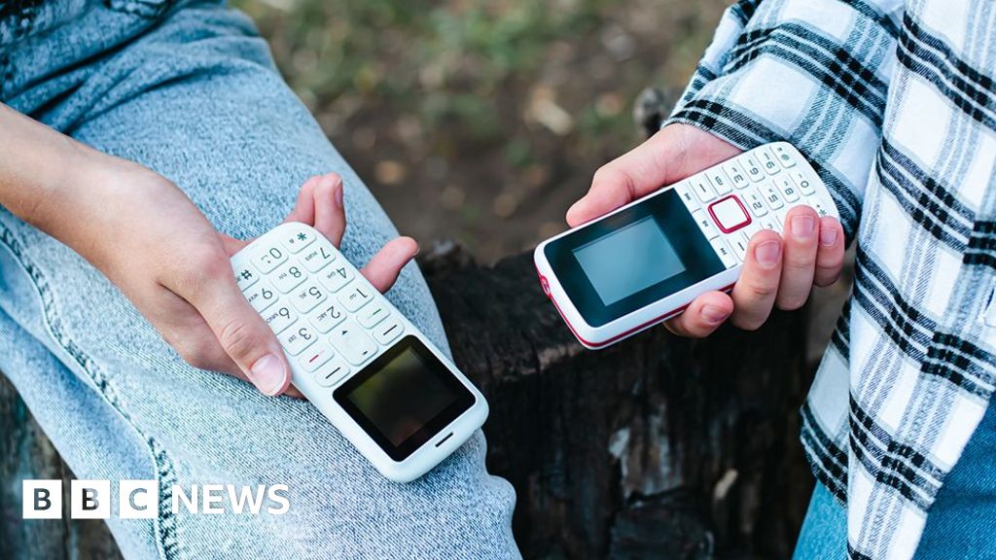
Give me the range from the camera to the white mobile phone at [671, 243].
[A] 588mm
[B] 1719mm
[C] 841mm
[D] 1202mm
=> [A] 588mm
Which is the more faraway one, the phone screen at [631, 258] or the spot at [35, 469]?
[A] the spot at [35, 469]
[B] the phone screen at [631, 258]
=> [A] the spot at [35, 469]
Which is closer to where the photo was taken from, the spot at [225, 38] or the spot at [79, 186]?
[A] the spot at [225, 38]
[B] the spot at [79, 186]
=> [B] the spot at [79, 186]
